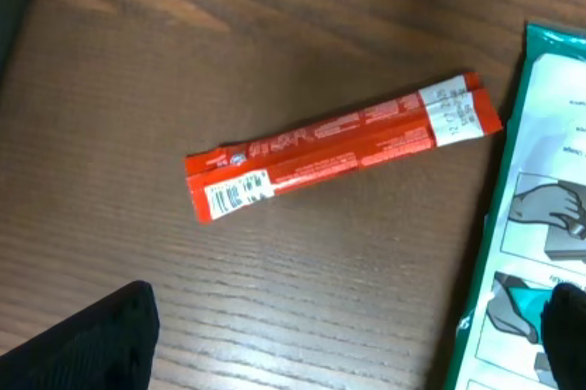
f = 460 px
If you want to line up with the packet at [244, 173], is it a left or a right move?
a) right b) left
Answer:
b
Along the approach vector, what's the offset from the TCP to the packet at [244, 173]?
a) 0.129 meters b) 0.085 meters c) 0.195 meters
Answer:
a
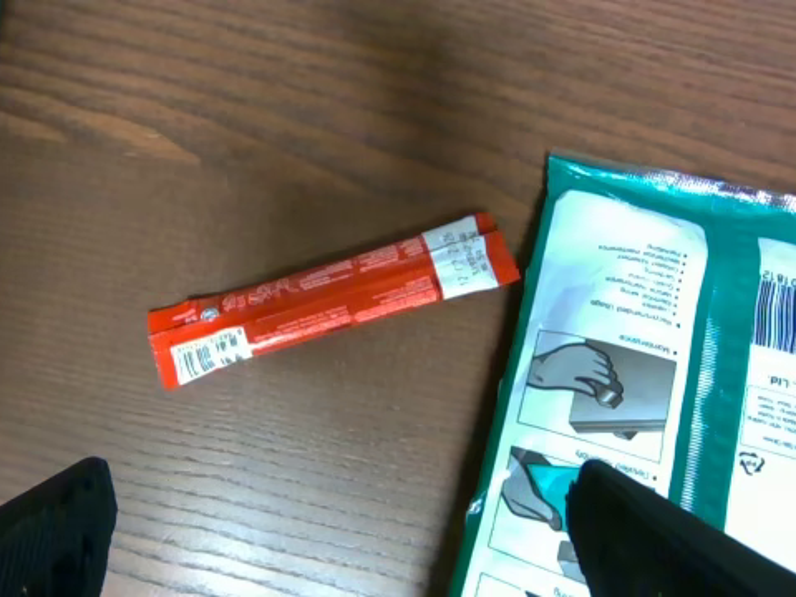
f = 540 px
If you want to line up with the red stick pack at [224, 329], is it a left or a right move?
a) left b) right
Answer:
a
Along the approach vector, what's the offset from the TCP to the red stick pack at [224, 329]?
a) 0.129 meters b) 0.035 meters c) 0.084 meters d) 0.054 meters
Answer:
a
